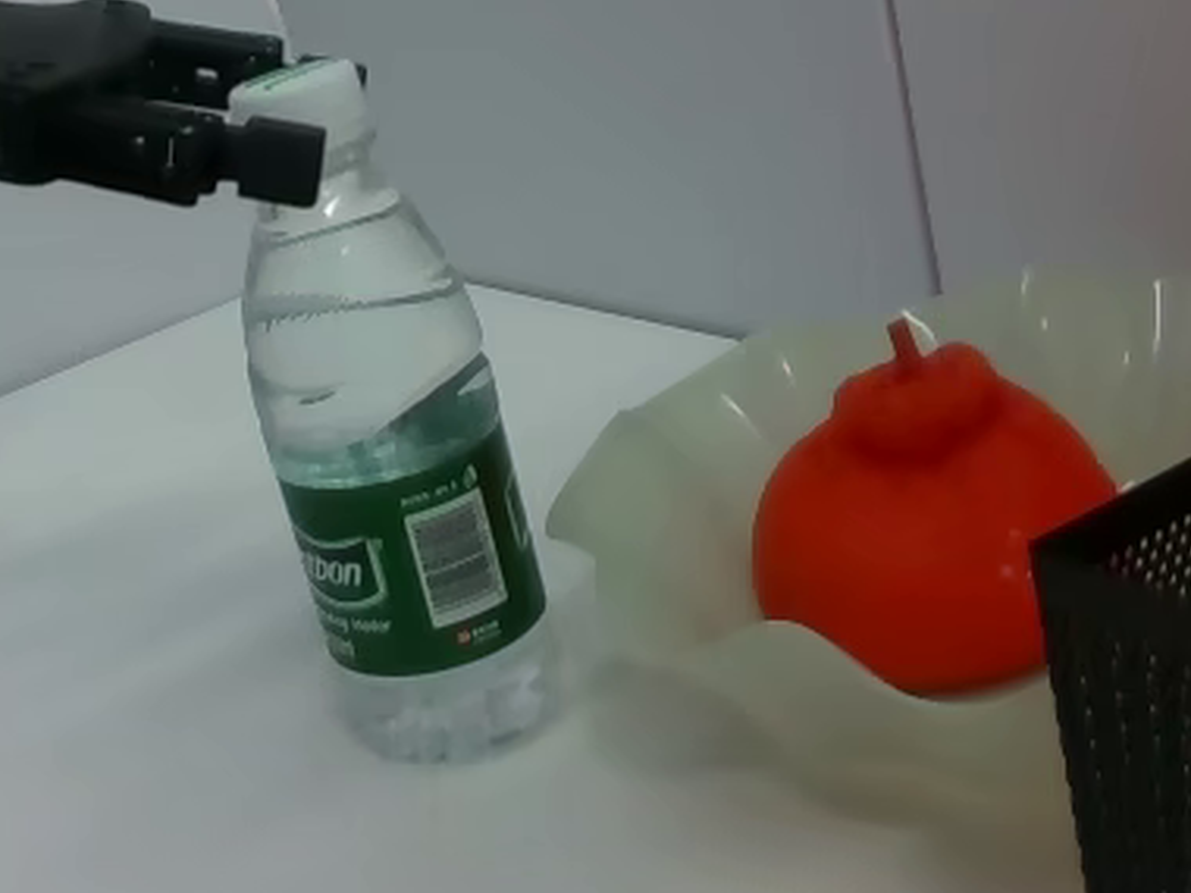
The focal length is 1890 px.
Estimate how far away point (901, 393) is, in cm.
45.4
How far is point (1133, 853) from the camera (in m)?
0.29
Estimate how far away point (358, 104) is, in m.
0.45
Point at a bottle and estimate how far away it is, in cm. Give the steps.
Position in the image: (374, 393)
Endpoints: (296, 66), (463, 761)
Span in pixels = sqrt((463 - 296)**2 + (761 - 66)**2) = 715 px
Actual span ~ 18.1 cm
Depth = focal length * actual span / span in pixels = 1890 * 18.1 / 715 = 47.8 cm
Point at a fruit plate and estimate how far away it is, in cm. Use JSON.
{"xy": [1161, 365], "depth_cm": 51.2}
